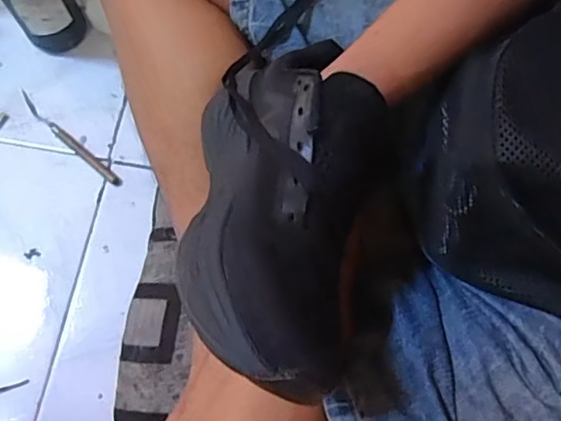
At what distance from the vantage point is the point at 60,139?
59.5 cm

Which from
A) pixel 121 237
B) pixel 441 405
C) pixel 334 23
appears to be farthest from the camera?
pixel 121 237

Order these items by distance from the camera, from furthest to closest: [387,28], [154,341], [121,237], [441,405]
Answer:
[121,237] → [154,341] → [387,28] → [441,405]

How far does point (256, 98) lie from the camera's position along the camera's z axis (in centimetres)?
38.8

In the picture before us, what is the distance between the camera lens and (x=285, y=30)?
0.45 meters

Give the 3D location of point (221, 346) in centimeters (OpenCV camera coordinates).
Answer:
(-3.1, 7.1, 28.3)

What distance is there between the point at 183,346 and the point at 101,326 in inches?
3.87

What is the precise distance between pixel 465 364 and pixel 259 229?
0.18 meters

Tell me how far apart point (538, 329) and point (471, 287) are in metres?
0.05

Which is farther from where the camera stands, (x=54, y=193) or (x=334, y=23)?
(x=54, y=193)

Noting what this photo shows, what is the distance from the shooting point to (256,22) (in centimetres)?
46.1

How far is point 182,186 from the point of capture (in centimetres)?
47.0

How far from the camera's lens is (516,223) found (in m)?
0.39

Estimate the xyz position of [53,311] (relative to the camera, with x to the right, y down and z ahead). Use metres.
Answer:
(-0.227, 0.101, 0.542)

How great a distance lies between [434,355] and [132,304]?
285 millimetres

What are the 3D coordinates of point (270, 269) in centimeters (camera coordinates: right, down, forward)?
(-0.6, 3.2, 29.7)

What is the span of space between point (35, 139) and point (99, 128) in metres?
0.07

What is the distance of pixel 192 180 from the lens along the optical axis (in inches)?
18.29

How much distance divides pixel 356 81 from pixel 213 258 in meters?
0.15

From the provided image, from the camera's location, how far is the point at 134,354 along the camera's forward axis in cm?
49.7

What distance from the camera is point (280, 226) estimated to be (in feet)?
1.02
